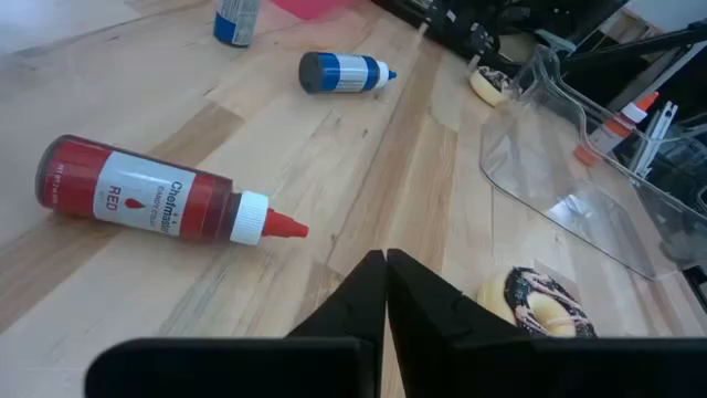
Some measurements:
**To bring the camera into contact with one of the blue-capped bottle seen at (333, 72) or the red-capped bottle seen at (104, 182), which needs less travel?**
The red-capped bottle.

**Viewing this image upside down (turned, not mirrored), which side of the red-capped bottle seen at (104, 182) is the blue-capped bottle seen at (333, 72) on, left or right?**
Left.

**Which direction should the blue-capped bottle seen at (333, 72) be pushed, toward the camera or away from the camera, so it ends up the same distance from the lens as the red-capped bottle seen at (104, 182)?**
Toward the camera.

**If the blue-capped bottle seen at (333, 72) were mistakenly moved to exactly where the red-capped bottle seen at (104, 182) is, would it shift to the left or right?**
Left.

